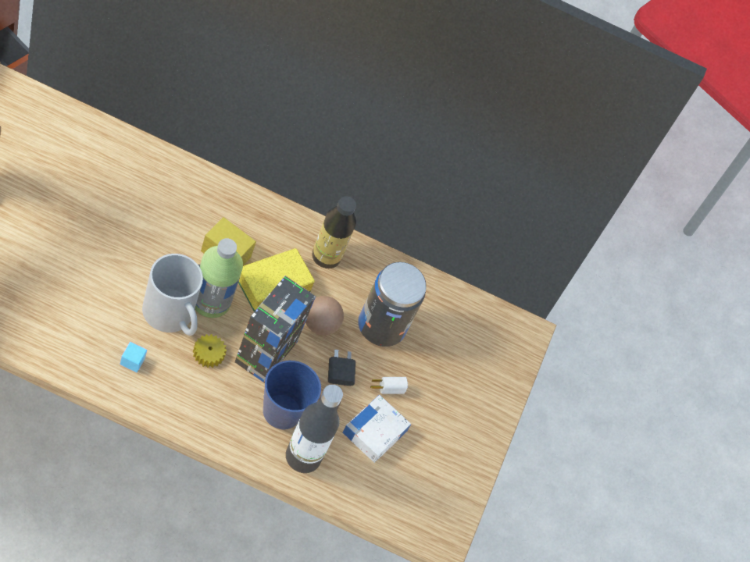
Q1. Would the mug @ [173, 294] be more than 7 meters from the camera in this shot? (yes/no)
A1. no

Q2. What's the camera depth reading for the bottle @ [219, 279]? Give it in m. Number only.
A2. 2.74

Q3. Determine whether point [358, 317] or point [679, 308] is closer to the camera.
A3. point [358, 317]

Q4. Looking at this photo, what's the depth of the box @ [376, 428]? Give it in m. Number only.
A4. 2.78

Q5. Can you estimate how far the mug @ [173, 294] is from point [183, 323]? Give it in m. Number only.
A5. 0.08

